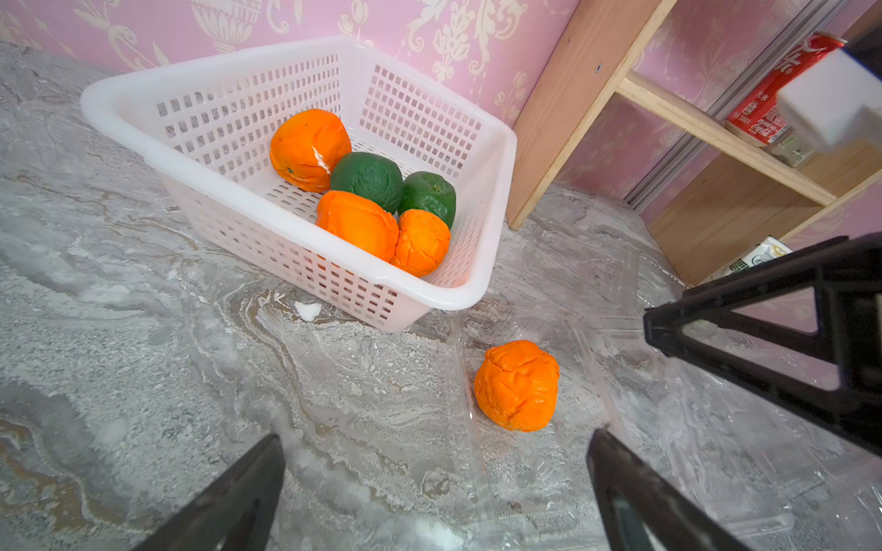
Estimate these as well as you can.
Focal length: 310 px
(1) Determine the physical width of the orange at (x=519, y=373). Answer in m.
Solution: 0.062 m
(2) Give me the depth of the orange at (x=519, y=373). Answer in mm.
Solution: 230 mm
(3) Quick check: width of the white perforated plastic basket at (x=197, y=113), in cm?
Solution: 26.4 cm
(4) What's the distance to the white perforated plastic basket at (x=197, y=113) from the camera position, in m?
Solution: 0.238 m
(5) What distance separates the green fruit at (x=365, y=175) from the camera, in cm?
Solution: 28.8 cm
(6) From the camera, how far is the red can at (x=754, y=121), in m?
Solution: 0.416 m
